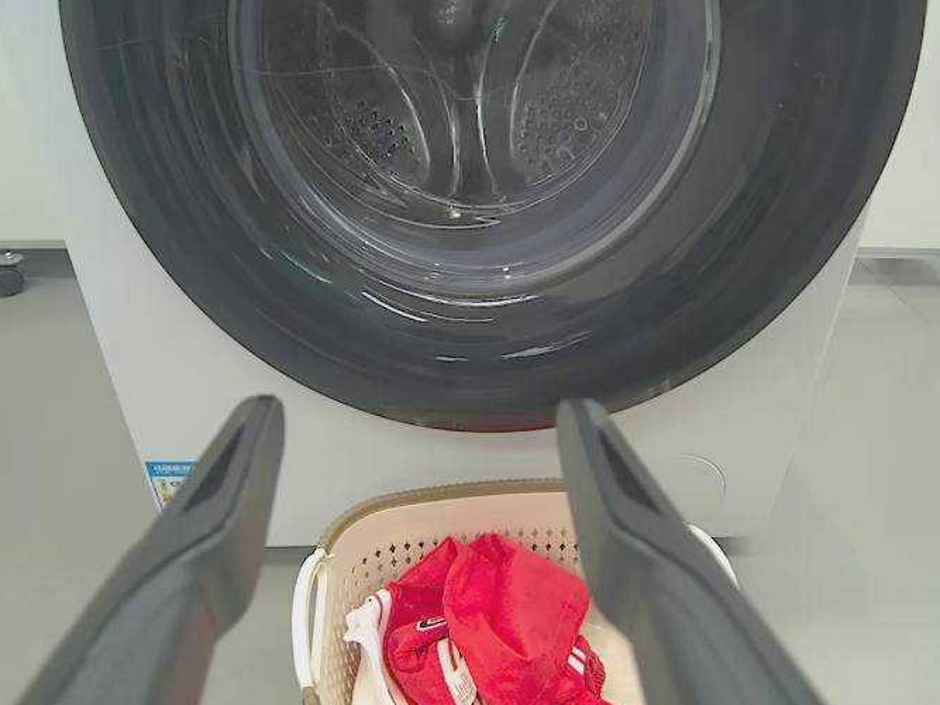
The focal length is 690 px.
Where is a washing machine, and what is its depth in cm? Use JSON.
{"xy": [462, 65], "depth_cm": 46.6}
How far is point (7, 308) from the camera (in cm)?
113.3
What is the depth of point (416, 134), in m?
0.494
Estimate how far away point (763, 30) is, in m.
0.387
